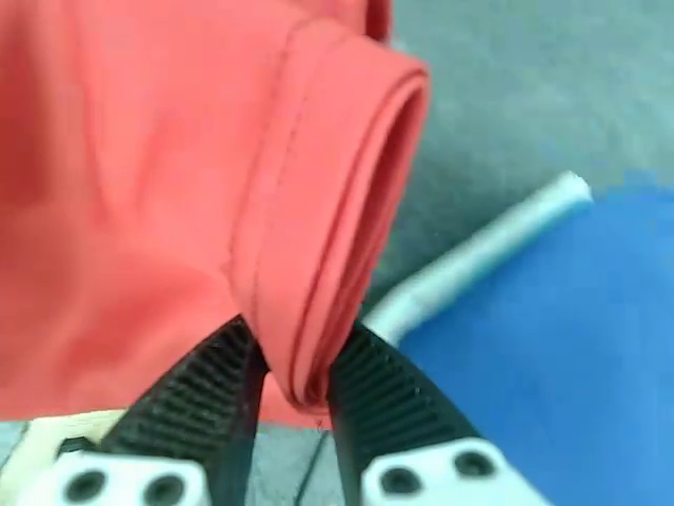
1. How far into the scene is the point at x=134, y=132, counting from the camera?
5.4 in
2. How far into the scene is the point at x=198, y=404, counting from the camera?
3.5 in
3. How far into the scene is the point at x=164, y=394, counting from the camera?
3.5 in
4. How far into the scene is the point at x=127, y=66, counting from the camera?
5.2 in
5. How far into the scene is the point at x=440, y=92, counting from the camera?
9.3 in
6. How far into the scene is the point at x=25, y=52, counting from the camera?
5.4 in
